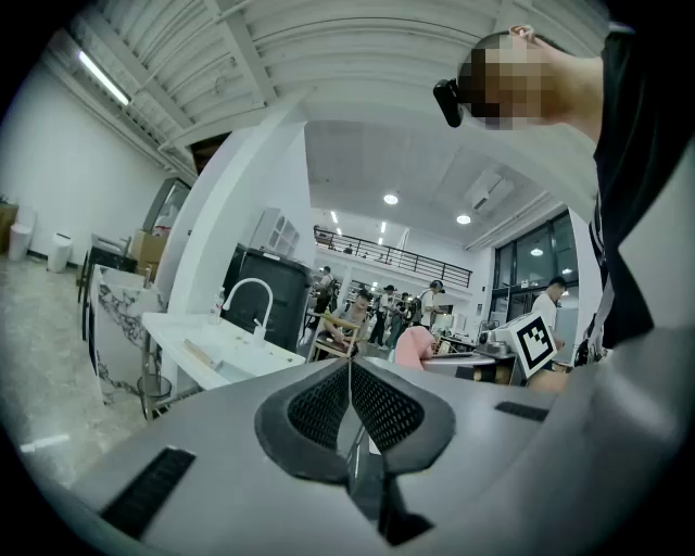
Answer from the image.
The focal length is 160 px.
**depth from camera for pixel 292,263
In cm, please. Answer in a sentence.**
The distance from the camera to pixel 292,263 is 118.6 centimetres.

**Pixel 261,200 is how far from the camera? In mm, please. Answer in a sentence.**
From the viewpoint of this photo, pixel 261,200 is 2219 millimetres away.

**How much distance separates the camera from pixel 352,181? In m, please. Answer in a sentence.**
Along the camera's viewing axis, pixel 352,181 is 5.245 metres out.

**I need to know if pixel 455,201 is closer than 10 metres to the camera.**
Yep

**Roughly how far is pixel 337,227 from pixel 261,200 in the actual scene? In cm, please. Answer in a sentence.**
From pixel 337,227 to pixel 261,200 it is 460.1 centimetres.

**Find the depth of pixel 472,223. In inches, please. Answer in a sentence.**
From where the picture was taken, pixel 472,223 is about 202.1 inches away.

